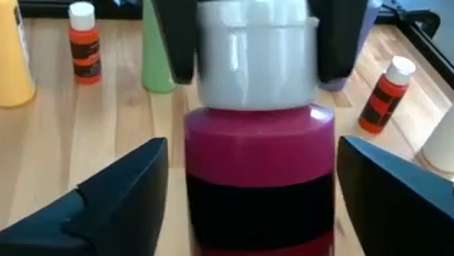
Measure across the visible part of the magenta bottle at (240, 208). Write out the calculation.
Real size ≈ 3.0 cm
Edges: (190, 208), (332, 208)
Size in pixels = 332 - 190 = 142 px
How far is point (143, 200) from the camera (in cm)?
8.2
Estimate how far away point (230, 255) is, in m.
0.08
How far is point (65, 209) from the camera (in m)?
0.07
